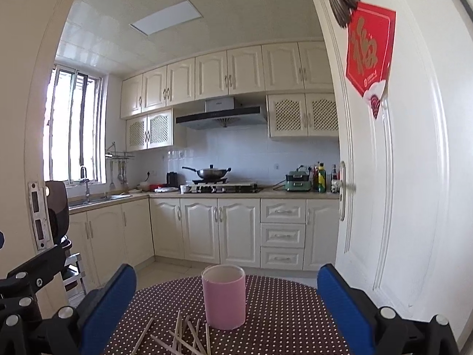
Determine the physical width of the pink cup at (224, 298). 0.077 meters
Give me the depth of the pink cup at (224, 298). 0.367 meters
